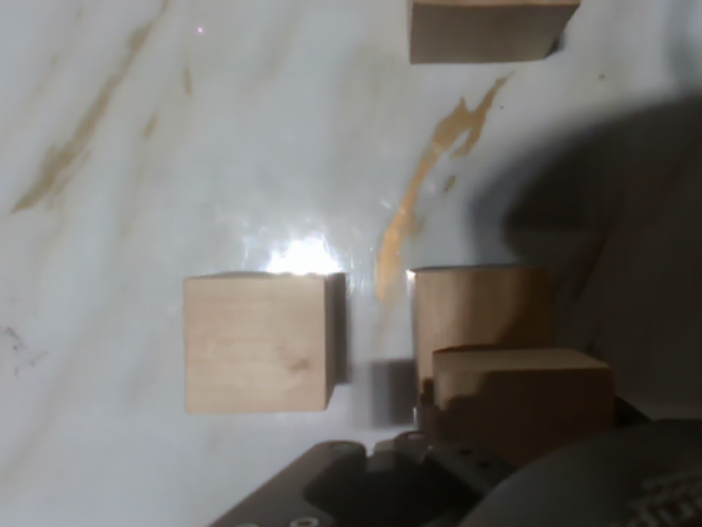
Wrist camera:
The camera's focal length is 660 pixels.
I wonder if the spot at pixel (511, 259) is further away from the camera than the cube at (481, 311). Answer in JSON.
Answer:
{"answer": true}
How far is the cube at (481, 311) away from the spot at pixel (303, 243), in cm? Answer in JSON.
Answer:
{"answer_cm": 9.2}
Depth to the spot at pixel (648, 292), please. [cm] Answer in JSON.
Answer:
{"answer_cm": 27.9}
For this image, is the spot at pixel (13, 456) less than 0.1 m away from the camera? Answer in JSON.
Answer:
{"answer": false}
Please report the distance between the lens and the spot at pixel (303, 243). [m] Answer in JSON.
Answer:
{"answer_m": 0.287}
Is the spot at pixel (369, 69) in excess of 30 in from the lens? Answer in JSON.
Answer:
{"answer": false}
